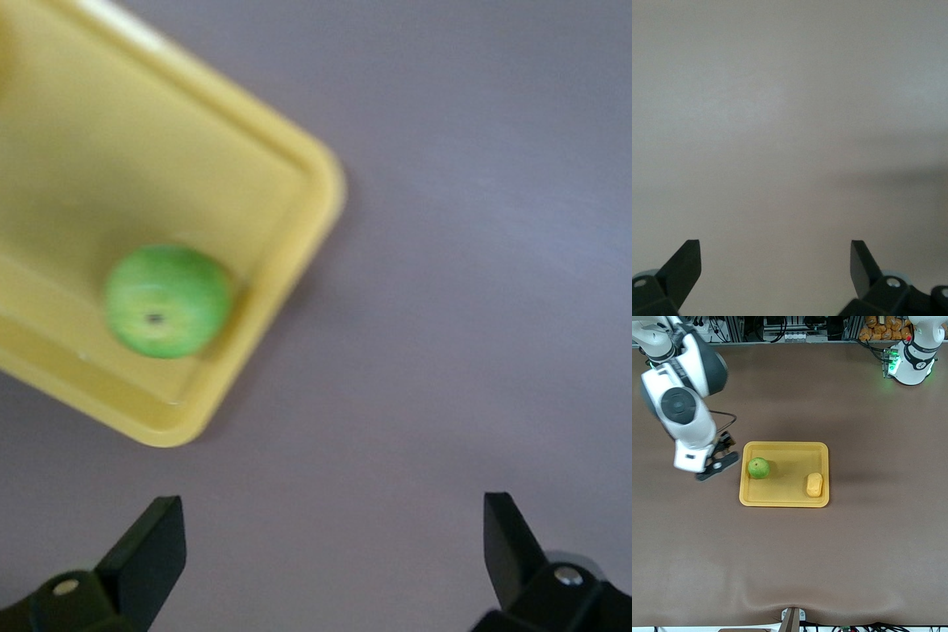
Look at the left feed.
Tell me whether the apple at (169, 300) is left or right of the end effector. left
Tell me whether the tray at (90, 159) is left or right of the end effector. left
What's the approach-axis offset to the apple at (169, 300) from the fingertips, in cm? 16.0 centimetres
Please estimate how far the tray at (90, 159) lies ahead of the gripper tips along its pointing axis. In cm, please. 21.7 centimetres
